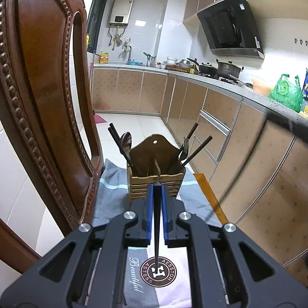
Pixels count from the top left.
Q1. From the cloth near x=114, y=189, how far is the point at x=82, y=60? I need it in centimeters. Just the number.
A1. 39.1

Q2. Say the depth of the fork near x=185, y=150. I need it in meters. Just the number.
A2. 0.379

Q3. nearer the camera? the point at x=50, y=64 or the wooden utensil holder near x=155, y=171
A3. point at x=50, y=64

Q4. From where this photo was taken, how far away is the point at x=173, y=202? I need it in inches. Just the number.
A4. 3.7

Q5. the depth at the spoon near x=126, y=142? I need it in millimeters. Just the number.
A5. 329

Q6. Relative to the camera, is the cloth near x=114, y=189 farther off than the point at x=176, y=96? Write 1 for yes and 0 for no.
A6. 0

